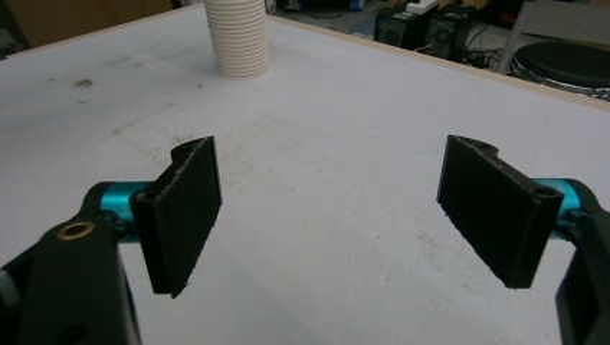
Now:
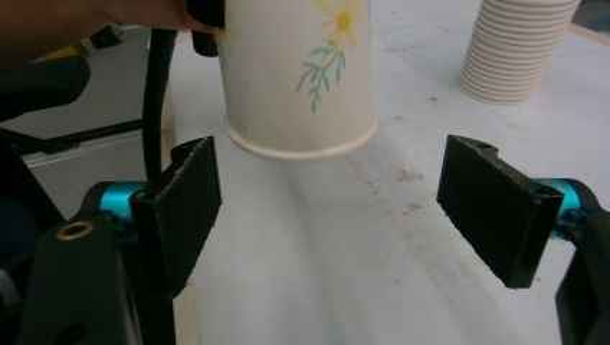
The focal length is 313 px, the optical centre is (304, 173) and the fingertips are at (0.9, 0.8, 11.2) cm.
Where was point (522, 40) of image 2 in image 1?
[244, 29]
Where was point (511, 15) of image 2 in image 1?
[226, 13]
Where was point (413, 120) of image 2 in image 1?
[184, 103]
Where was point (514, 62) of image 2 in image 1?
[245, 45]
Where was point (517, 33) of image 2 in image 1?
[237, 25]
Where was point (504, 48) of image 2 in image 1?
[234, 37]
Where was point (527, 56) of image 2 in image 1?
[250, 40]
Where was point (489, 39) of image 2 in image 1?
[221, 33]
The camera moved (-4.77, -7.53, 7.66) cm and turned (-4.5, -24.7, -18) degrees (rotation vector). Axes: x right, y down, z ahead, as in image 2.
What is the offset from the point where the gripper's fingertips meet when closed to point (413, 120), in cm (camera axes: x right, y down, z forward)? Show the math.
In image 1: (184, 103)
Lens distortion: small
Corrected for the turn = (184, 103) rotated by (4.5, 24.7, 18) degrees = (351, 69)
Shift in x = 351 - 413 = -62 px
Pixels from centre = 351 - 304 = 47 px
Depth = (focal length * move right - pixels from centre * move ahead) / shift = (313 * (-4.77) - 47 * 7.66) / (-62) = (-1493.01 - 360.02) / (-62) = -1853.03 / (-62) = 29.9 cm
Right of the camera = (x - centre x) * depth / focal length = (413 - 304) * 29.9 / 313 = 10.4 cm
Down from the camera = (y - centre y) * depth / focal length = (120 - 173) * 29.9 / 313 = -5.1 cm
Offset = (right, down, depth) - fingertips = (10.4, -5.1, 29.9) - (0.9, 0.8, 11.2) = (9.5, -5.9, 18.7) cm
Between the fingers? no
